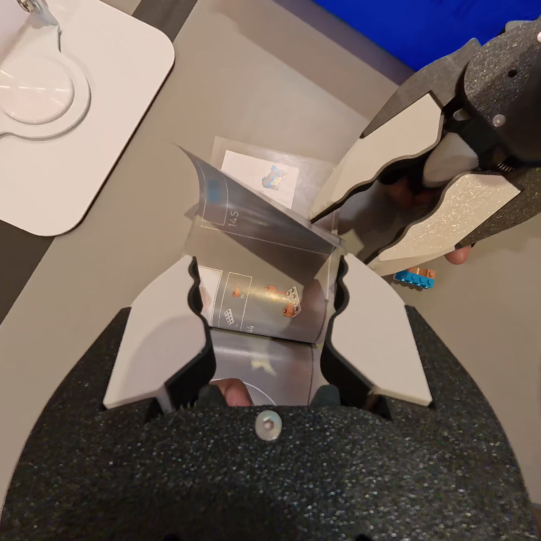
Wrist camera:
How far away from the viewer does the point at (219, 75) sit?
That's 23.0 centimetres.
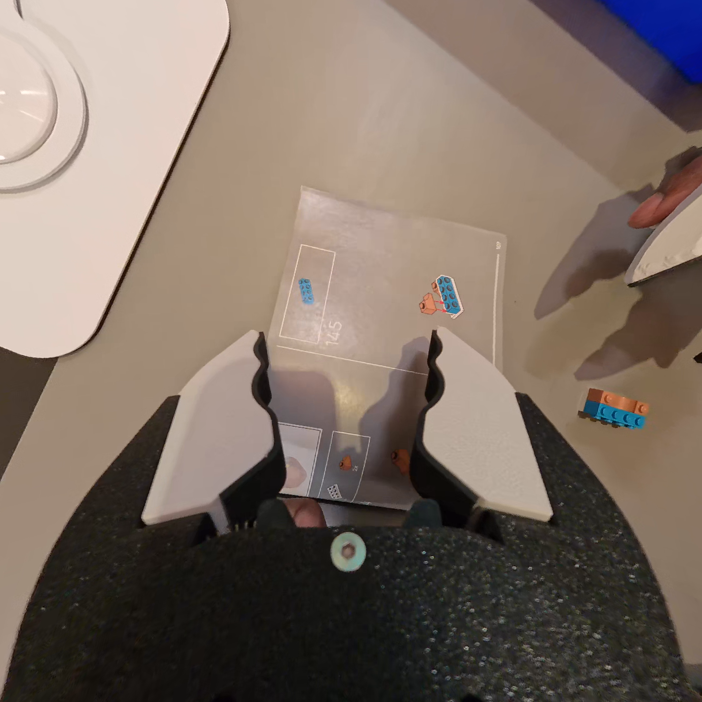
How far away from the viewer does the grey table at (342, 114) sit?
That's 17.1 centimetres.
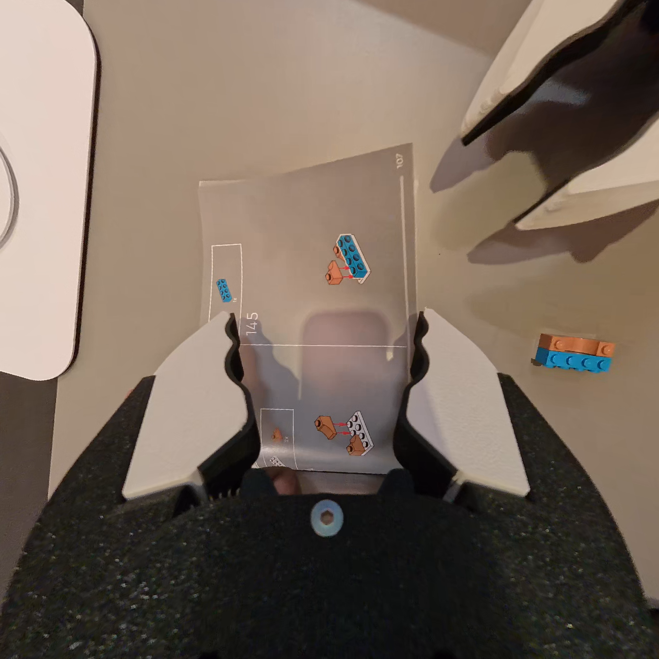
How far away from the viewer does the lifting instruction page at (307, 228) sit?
That's 15.9 centimetres.
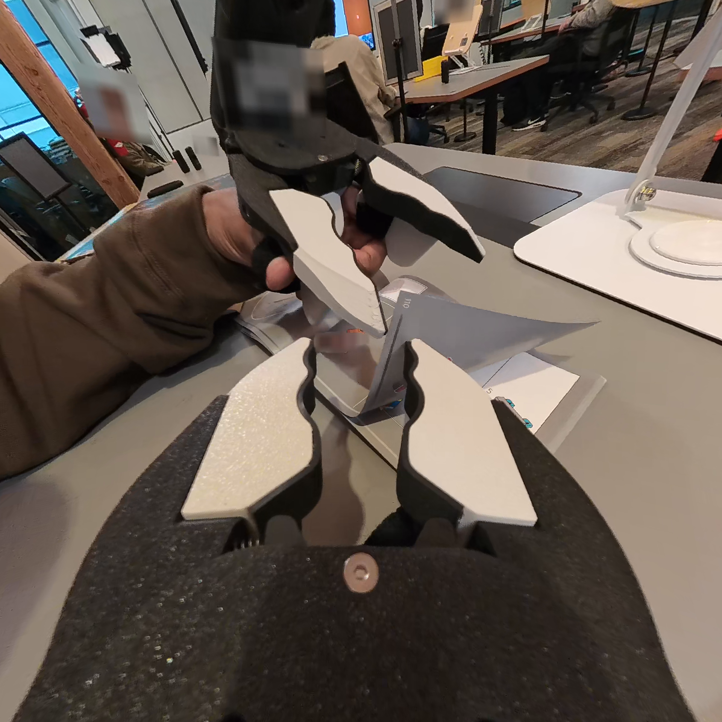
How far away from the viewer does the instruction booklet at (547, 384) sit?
That's 18.9 centimetres.
